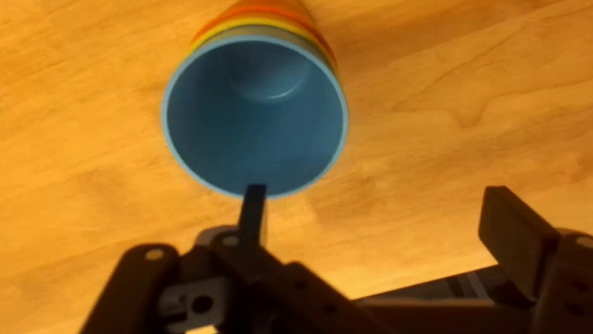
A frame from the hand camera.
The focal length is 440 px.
Looking through the camera, point [539, 319] is about 0.081m away.
A string stretched from point [349, 202] to point [18, 196] would measure 0.271m.
The scene depth at point [349, 202] is 0.363m.
As the crow flies, point [539, 319] to point [164, 251] is 0.083m.
Point [358, 218] lies at roughly 0.372m from the camera.
As the crow flies, point [358, 218] to point [330, 194] is 0.035m.
